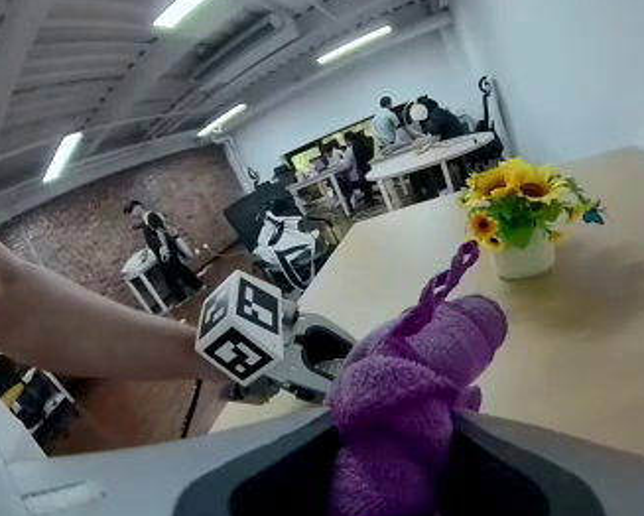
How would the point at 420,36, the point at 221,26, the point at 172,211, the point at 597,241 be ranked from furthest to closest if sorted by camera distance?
1. the point at 172,211
2. the point at 420,36
3. the point at 221,26
4. the point at 597,241

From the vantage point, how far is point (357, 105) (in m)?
4.584

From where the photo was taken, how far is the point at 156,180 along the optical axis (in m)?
4.907

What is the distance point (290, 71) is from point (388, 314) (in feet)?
17.282

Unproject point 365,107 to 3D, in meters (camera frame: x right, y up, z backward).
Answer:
(0.617, 2.461, -4.554)

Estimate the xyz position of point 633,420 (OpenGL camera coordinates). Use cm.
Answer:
(24.9, -14.0, -14.1)

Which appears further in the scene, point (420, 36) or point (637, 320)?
point (420, 36)

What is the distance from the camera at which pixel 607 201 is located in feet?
1.396

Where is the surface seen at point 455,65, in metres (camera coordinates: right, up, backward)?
(1.892, 3.001, -3.795)

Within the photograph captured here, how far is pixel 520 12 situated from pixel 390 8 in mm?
3544

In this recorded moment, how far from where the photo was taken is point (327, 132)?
4936 millimetres

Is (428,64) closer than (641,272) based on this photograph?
No

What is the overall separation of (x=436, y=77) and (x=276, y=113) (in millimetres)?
2761

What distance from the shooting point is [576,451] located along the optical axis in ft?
0.167

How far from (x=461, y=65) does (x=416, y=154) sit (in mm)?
3013

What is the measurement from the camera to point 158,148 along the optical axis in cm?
485.7

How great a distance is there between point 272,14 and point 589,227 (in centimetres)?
384.6

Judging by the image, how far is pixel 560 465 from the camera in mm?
48

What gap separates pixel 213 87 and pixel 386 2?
277.1 cm

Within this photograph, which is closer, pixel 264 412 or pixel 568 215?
pixel 568 215

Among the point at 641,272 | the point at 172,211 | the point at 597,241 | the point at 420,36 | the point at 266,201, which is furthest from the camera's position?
the point at 172,211

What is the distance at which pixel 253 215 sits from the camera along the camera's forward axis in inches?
80.85

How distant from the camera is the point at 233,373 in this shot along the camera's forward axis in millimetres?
296
